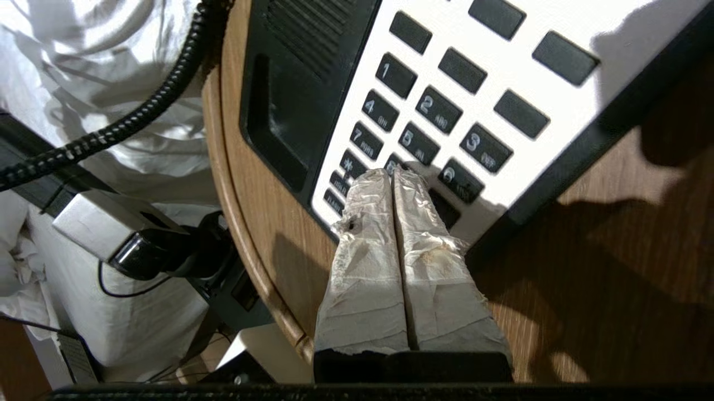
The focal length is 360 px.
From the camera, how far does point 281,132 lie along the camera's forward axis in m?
0.206

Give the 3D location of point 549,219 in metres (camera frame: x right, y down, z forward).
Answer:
(0.077, 0.006, 0.143)

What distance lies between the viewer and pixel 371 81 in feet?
0.430

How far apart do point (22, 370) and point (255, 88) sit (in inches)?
90.79

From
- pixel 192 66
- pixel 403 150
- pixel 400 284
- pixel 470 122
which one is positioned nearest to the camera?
pixel 400 284

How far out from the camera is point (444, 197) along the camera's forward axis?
4.98 inches

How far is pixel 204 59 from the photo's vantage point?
0.919 ft

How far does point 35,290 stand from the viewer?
3.947 ft

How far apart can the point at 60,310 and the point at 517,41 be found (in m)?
1.445

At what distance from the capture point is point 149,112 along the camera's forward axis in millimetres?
264

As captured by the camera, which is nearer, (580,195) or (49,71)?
(580,195)

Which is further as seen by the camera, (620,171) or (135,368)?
(135,368)

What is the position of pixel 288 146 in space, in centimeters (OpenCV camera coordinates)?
(-3.9, -3.3, 20.5)

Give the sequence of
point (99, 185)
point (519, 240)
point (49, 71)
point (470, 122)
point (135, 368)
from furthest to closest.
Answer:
1. point (135, 368)
2. point (99, 185)
3. point (49, 71)
4. point (519, 240)
5. point (470, 122)

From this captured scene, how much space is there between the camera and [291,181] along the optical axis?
0.198 m

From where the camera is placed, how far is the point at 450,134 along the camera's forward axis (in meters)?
0.116

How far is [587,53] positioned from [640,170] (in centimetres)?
5.9

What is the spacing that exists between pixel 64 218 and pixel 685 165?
0.599 metres

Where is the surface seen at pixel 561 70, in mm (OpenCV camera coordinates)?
(52, -34, 90)

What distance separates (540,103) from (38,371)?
2.428 metres

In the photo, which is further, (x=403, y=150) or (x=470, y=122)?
(x=403, y=150)

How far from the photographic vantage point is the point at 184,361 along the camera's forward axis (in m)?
1.456
